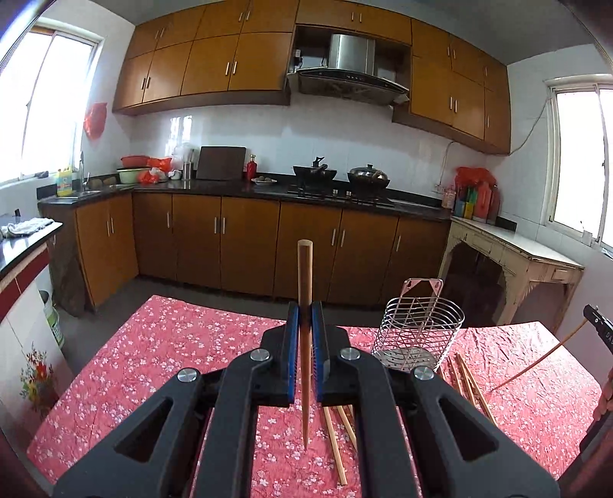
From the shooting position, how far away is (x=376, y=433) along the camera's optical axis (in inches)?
1.74

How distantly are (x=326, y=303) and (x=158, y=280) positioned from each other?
1320mm

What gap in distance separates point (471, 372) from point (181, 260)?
1726 millimetres

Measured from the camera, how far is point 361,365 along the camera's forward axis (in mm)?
73

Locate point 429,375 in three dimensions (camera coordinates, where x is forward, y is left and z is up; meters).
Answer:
(0.065, -0.043, -0.044)

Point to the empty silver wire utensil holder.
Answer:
[417,333]

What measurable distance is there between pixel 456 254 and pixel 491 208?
27.35 inches

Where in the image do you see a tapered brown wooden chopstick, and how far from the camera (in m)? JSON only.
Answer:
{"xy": [305, 291], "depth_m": 0.113}

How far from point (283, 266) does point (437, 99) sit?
1.703 metres

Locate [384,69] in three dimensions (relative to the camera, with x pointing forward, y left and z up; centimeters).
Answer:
(156.5, -69.2, 158.4)

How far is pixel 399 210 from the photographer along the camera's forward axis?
4.792 feet

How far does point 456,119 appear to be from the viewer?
1.360m

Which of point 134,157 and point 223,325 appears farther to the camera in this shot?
point 134,157

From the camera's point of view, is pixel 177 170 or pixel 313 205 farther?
pixel 177 170

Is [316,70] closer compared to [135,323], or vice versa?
[135,323]

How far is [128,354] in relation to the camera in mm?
292

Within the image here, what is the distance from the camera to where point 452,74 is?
1.223 metres

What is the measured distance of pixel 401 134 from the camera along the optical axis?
69.32 inches

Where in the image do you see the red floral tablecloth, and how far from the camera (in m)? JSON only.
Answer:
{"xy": [153, 344], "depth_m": 0.335}

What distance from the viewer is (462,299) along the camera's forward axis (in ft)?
3.875
